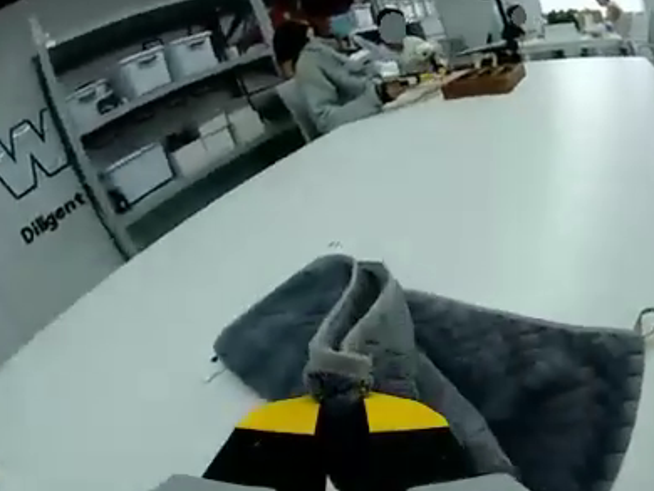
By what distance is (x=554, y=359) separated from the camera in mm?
200

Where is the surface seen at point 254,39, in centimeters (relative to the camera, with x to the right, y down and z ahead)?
(-67.7, -187.6, 279.7)

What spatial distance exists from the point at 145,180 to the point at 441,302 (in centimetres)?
216.5

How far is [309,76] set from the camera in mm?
1378

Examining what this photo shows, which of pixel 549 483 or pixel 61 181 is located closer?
pixel 549 483

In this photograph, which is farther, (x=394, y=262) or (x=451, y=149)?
(x=451, y=149)

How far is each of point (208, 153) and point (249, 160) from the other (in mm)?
608

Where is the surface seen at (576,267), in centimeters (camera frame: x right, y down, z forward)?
(24.0, 2.2, 28.0)

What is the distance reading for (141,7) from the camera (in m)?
1.539

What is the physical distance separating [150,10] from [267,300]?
2.167 metres

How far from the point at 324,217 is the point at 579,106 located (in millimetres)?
682

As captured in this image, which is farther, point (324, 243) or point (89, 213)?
point (89, 213)

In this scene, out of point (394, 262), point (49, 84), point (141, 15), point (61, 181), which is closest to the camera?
point (394, 262)

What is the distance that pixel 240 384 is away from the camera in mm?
322

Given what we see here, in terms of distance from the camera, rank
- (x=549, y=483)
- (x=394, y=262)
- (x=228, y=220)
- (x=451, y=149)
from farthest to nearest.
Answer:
(x=228, y=220), (x=451, y=149), (x=394, y=262), (x=549, y=483)

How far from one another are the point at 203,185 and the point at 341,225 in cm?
235.1

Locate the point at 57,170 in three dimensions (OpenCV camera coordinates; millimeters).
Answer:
(-1822, -495, 1845)

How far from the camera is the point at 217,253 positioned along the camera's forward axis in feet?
2.063

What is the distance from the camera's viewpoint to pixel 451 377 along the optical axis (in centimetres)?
23.0

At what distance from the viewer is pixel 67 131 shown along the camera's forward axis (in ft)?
4.612

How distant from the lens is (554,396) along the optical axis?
0.583 feet

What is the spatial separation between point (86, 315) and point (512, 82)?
1377 millimetres

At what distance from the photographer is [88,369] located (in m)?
0.437
